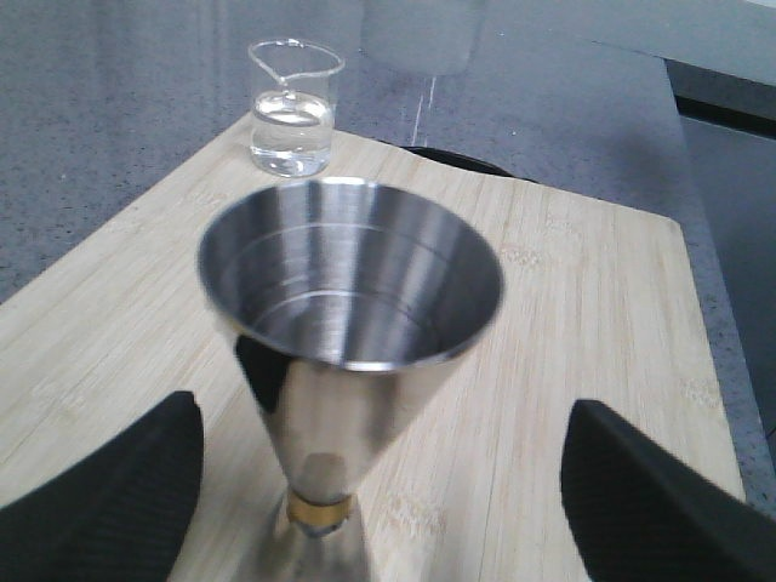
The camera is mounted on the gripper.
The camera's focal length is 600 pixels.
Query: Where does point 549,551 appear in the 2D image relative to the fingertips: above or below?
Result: below
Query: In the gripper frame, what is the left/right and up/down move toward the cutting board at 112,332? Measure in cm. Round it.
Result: left 10, down 3
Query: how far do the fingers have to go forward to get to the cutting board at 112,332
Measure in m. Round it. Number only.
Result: 0.11
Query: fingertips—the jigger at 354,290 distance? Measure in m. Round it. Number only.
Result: 0.03
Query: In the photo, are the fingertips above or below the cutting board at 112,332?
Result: below
